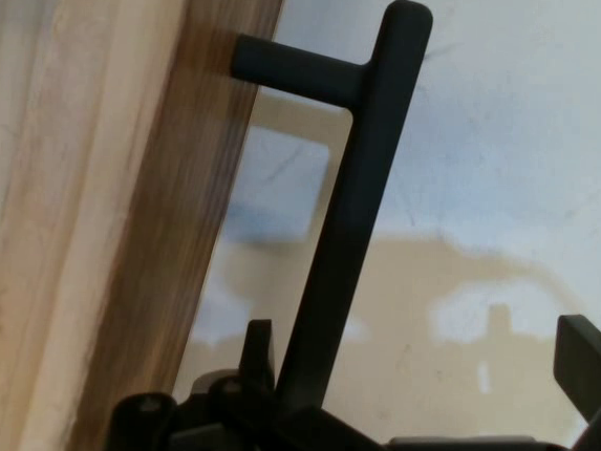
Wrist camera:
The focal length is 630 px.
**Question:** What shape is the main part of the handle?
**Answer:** It is a long, straight bar with a rounded end.

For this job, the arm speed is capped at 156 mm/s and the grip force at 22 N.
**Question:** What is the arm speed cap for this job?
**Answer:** 156 mm/s

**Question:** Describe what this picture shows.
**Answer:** A black bar handle is seen up close beside a strip of wood, with a pale surface carrying shadows behind it and dark gripper parts at the edge.

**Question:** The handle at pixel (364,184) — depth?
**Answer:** 17.5 cm

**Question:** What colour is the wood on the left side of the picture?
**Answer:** Brown and light tan

